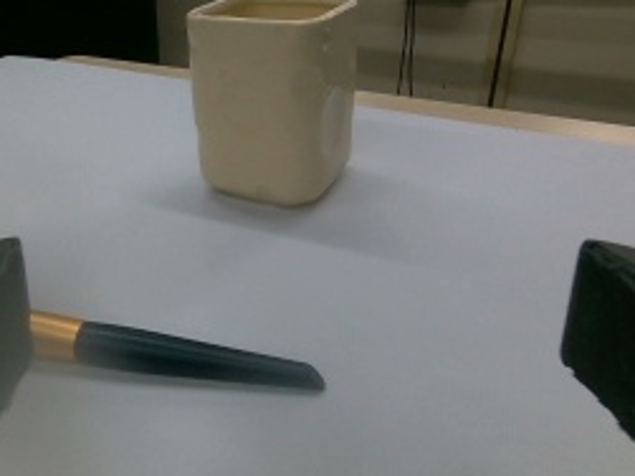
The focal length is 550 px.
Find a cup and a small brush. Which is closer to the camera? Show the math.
Cup: at (274, 94), depth ≈ 28.9 cm
Small brush: at (191, 358), depth ≈ 21.3 cm
Compare the depths: 21.3 < 28.9
Answer: small brush
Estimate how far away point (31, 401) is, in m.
0.211
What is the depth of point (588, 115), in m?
1.370
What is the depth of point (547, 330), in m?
0.229
